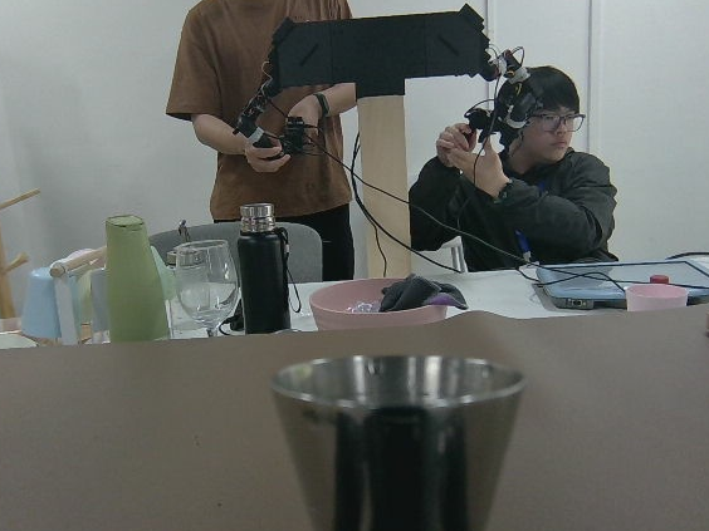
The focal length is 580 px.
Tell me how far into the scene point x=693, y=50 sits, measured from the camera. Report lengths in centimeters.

251 cm

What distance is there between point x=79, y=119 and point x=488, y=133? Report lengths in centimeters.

190 cm

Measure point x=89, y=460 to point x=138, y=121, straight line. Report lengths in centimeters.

232 cm

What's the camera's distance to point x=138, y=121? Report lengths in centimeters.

247 cm

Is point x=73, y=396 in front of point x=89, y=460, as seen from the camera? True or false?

False

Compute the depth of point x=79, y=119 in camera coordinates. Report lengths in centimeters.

247 cm

